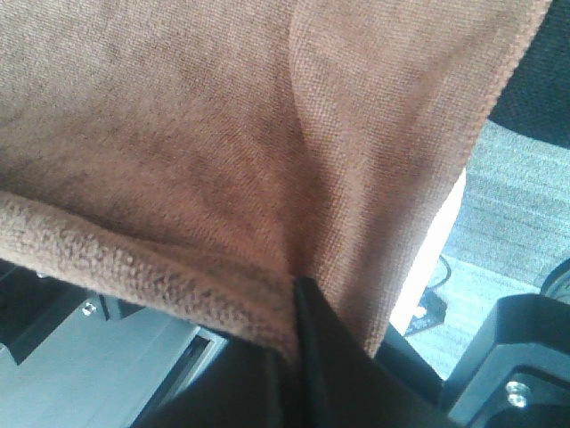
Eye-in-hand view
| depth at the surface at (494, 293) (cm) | 120.9 |
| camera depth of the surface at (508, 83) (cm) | 15.9 |
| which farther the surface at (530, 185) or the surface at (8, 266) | surface at (530, 185) |
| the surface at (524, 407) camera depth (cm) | 18.9 |
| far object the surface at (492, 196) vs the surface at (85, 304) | surface at (492, 196) |
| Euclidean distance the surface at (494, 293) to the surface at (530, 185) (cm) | 34.3 |
